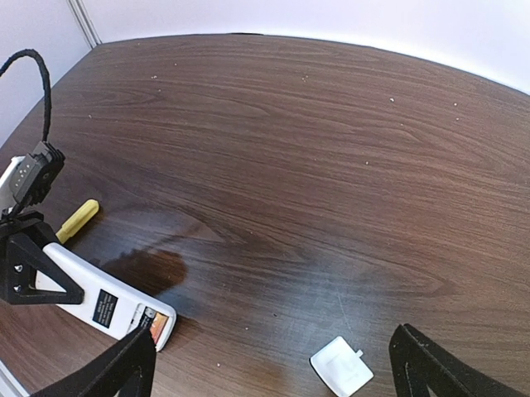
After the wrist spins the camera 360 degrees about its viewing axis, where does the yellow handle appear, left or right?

left

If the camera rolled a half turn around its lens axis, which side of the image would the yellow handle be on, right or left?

right

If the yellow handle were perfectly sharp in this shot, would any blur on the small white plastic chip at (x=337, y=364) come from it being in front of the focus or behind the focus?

in front of the focus

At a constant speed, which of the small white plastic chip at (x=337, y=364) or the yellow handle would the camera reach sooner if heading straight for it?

the small white plastic chip

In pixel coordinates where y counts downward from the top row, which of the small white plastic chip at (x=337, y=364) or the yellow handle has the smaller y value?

the yellow handle

